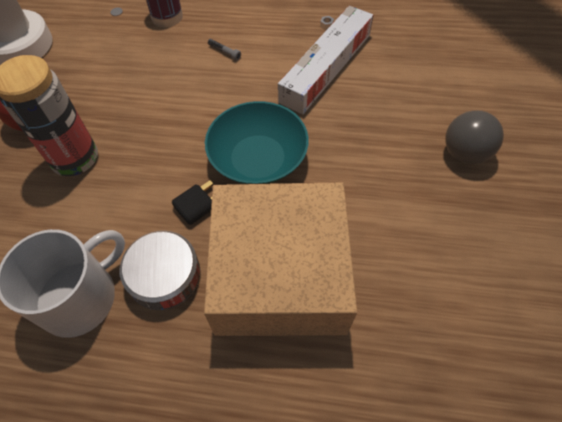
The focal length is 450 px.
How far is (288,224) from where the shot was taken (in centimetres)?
45.9

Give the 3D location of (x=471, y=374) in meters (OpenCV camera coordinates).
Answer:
(0.190, 0.164, 0.462)

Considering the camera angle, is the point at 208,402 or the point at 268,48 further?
the point at 268,48

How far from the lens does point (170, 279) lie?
1.559ft

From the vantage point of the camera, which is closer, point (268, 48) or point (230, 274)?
point (230, 274)

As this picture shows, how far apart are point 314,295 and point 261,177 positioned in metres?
0.207

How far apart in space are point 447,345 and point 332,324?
5.06 inches

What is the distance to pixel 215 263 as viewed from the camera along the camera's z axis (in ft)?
1.437

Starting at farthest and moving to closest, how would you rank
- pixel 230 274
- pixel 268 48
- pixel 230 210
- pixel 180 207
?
1. pixel 268 48
2. pixel 180 207
3. pixel 230 210
4. pixel 230 274

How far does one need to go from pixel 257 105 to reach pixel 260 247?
0.234 meters

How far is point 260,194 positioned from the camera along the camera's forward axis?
1.568 feet

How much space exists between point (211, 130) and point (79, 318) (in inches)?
10.82

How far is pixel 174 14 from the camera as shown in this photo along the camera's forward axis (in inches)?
28.45

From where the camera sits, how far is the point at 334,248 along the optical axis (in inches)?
17.57

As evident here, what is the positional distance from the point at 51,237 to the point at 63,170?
141 mm

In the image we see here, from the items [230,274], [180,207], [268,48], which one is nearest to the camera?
[230,274]

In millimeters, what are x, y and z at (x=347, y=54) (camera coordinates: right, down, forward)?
(97, -231, 671)

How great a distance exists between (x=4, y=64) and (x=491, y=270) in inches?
22.98

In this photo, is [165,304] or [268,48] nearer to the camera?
[165,304]

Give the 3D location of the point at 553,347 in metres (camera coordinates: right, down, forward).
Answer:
(0.277, 0.140, 0.476)

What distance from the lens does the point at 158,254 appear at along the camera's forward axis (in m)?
0.489

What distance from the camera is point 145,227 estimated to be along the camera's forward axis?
1.793 ft

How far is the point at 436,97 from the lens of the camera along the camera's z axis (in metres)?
0.651
